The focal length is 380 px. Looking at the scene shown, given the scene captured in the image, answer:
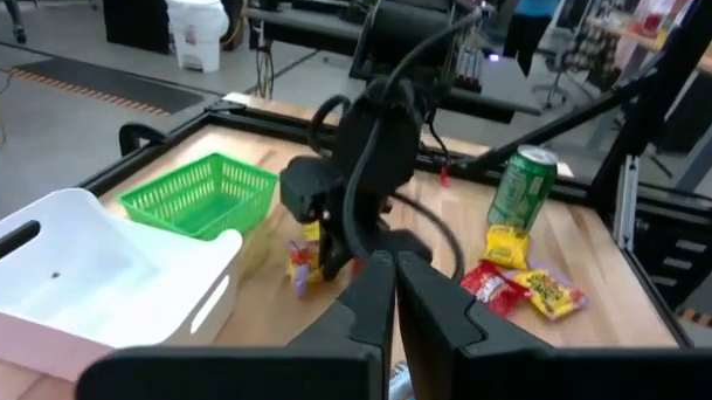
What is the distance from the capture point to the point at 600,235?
589 mm

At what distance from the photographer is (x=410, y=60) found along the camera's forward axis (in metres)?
0.264

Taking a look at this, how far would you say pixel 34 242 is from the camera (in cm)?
34.8

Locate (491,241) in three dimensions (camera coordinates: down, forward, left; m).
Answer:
(0.057, 0.513, -0.185)

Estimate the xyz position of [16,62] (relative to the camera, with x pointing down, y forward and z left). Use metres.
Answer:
(-1.173, 3.248, 2.893)

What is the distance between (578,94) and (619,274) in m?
4.195

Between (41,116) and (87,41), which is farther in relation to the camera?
(87,41)

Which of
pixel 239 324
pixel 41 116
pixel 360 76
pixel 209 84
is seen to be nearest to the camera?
pixel 360 76

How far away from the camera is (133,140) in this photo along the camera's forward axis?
60.7 cm

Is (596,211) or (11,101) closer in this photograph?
(596,211)

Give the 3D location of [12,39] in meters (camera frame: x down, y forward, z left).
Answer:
(-1.555, 3.685, 3.323)

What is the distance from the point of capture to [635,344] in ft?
1.337

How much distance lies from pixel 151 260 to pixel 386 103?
29.7 cm

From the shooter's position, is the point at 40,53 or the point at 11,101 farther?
the point at 40,53

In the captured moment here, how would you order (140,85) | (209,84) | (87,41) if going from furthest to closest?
1. (87,41)
2. (209,84)
3. (140,85)

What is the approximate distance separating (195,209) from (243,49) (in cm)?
453.0

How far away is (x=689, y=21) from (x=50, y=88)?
12.402ft

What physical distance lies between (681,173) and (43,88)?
4.426 m

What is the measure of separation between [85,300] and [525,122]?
0.946 m

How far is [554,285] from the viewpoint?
44.7 centimetres

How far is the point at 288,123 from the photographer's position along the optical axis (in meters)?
0.748

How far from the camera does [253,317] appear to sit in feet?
1.219

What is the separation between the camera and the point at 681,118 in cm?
313.1
